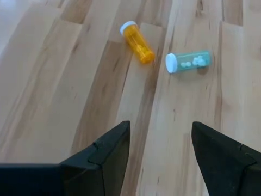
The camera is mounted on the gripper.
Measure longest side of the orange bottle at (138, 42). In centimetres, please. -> 6.8 cm
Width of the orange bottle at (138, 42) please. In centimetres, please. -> 2.6 cm
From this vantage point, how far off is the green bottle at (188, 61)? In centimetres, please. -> 25.9 cm
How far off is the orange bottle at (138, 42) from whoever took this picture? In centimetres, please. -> 26.0 cm
